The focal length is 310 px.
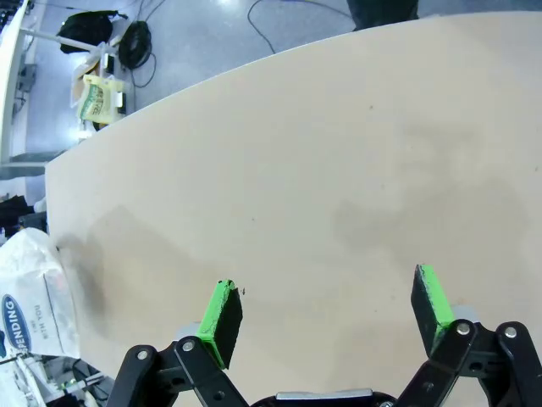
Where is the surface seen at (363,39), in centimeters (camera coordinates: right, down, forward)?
(11.4, -20.4, 31.2)

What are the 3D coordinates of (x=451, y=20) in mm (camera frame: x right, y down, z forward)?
(212, -219, 258)

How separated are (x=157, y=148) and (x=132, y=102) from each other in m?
1.783

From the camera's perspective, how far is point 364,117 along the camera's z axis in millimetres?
319

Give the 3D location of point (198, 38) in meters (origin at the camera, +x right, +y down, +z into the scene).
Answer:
(-0.415, -1.064, 1.657)

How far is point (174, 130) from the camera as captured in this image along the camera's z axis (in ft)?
1.508

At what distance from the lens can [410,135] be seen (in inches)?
11.63

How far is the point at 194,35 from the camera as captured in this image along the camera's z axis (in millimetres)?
1674

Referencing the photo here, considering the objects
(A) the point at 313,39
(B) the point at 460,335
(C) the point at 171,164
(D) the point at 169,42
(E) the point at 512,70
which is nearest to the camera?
(B) the point at 460,335

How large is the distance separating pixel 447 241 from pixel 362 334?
0.141 metres

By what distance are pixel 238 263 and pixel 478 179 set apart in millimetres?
306

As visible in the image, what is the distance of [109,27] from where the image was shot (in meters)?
2.064

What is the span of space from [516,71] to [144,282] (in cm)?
62.0

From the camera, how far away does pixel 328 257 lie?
343 millimetres

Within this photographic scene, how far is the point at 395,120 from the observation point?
11.90 inches

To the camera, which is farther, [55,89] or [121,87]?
[55,89]

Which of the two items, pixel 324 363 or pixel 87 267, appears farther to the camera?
pixel 87 267

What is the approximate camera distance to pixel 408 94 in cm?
29.4

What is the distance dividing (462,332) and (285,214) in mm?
296

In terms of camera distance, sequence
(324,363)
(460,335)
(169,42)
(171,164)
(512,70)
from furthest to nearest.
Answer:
(169,42) > (171,164) > (324,363) > (512,70) > (460,335)

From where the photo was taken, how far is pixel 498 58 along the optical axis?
0.780ft

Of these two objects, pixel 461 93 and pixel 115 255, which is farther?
pixel 115 255

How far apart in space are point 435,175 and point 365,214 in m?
0.087
